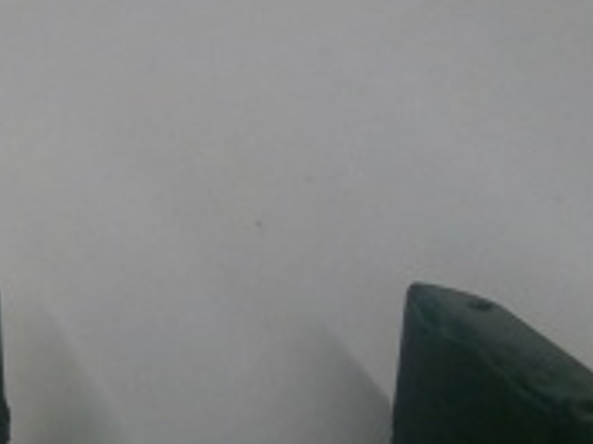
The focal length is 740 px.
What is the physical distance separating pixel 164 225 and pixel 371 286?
1.41 inches

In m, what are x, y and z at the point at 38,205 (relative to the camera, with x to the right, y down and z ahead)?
(-0.046, -0.003, 0.126)

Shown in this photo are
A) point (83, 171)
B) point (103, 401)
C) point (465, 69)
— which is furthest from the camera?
point (465, 69)

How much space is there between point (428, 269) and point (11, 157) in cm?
7.6

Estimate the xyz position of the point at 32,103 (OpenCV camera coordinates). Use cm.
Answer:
(-5.1, -2.4, 13.9)

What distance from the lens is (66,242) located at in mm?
123

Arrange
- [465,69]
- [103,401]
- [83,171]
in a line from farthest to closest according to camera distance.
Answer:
1. [465,69]
2. [83,171]
3. [103,401]

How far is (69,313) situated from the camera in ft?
0.378

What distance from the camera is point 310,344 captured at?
11.7 centimetres

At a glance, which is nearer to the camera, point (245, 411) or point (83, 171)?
point (245, 411)

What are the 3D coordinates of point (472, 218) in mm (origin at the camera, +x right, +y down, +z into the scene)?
(29, 0, 134)

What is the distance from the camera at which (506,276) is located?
12.9 cm

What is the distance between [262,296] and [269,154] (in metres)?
0.029

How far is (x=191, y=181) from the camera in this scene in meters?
0.132

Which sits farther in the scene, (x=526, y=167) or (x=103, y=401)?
(x=526, y=167)

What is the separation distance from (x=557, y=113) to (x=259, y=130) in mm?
55

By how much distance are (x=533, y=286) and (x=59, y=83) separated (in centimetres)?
9.3

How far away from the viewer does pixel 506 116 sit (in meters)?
0.148

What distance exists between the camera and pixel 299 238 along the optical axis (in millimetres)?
128

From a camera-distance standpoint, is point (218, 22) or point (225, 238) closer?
point (225, 238)

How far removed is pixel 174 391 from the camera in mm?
110

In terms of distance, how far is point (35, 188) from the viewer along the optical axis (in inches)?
5.05

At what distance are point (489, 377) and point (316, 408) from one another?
0.041 metres
